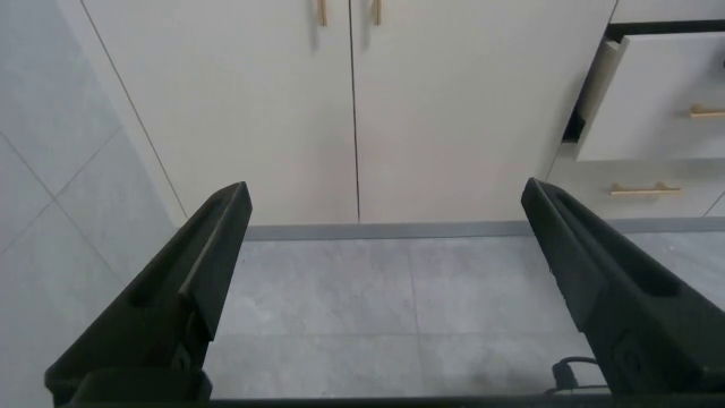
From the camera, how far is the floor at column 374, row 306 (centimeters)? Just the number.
90.6
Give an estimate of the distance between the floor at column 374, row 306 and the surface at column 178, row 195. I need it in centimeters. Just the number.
52.8
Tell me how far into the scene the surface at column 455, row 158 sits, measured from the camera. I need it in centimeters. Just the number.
79.6
